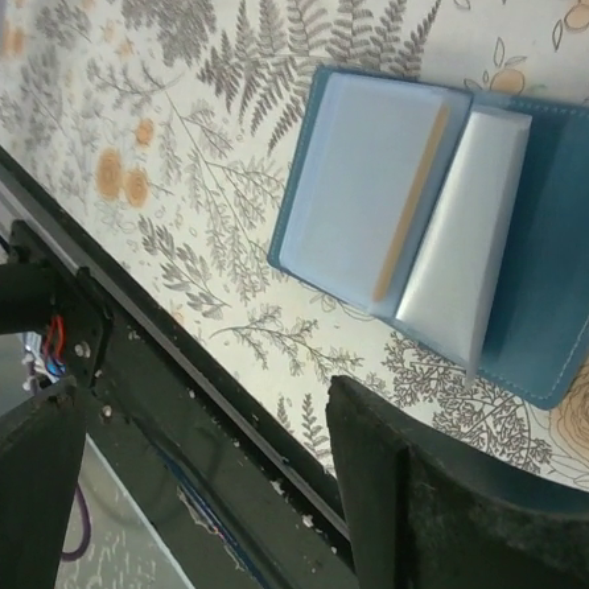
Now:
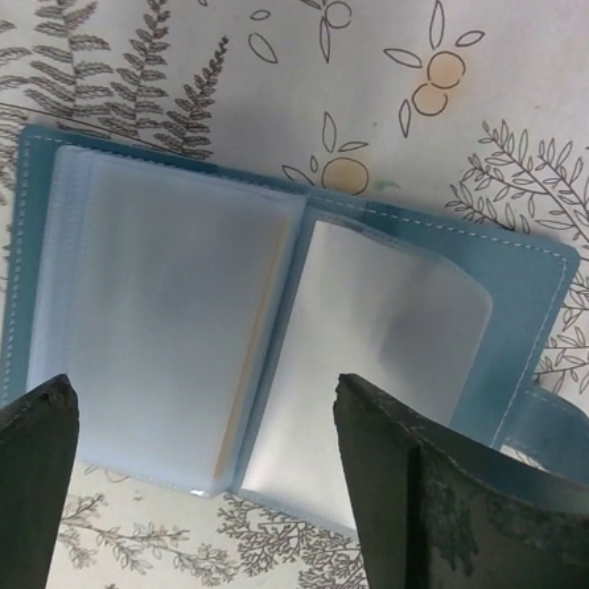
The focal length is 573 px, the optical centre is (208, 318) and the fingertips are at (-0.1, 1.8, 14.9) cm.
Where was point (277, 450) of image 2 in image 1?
[420, 290]
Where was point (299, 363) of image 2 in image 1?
[442, 224]
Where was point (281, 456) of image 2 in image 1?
[423, 295]
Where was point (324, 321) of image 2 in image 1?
[462, 186]
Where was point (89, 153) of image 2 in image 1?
[342, 78]
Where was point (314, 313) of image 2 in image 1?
[460, 184]
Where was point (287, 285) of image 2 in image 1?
[447, 163]
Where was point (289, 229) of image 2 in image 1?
[450, 119]
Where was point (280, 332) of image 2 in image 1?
[438, 198]
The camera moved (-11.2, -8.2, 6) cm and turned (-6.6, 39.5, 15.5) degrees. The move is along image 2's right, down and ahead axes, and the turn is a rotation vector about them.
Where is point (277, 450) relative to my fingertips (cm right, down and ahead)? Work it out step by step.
In image 1: (420, 290)
Lens distortion: small
Without the rotation = (420, 290) rotated by (6.6, -39.5, -15.5) degrees = (-12, 220)
Parallax in x = -12 - 277 = -289 px
Pixels from centre = -12 - 208 = -220 px
Depth = (focal length * move right - pixels from centre * move ahead) / parallax = (573 * (-11.2) - (-220) * 6) / (-289) = (-6417.6 - (-1320)) / (-289) = -5097.6 / (-289) = 17.6 cm
Right of the camera = (x - centre x) * depth / focal length = (277 - 208) * 17.6 / 573 = 2.1 cm
Down from the camera = (y - centre y) * depth / focal length = (450 - 318) * 17.6 / 573 = 4.1 cm
Offset = (right, down, depth) - fingertips = (2.1, 4.1, 17.6) - (-0.1, 1.8, 14.9) = (2.2, 2.3, 2.7) cm
Between the fingers? no
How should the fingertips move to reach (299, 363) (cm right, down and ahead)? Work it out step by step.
In image 1: (442, 224)
Lens distortion: small
Without the rotation = (442, 224) rotated by (6.6, -39.5, -15.5) degrees = (-10, 150)
Parallax in x = -10 - 299 = -309 px
Pixels from centre = -10 - 208 = -218 px
Depth = (focal length * move right - pixels from centre * move ahead) / parallax = (573 * (-11.2) - (-218) * 6) / (-309) = (-6417.6 - (-1308)) / (-309) = -5109.6 / (-309) = 16.5 cm
Right of the camera = (x - centre x) * depth / focal length = (299 - 208) * 16.5 / 573 = 2.6 cm
Down from the camera = (y - centre y) * depth / focal length = (363 - 318) * 16.5 / 573 = 1.3 cm
Offset = (right, down, depth) - fingertips = (2.6, 1.3, 16.5) - (-0.1, 1.8, 14.9) = (2.7, -0.5, 1.6) cm
Between the fingers? maybe
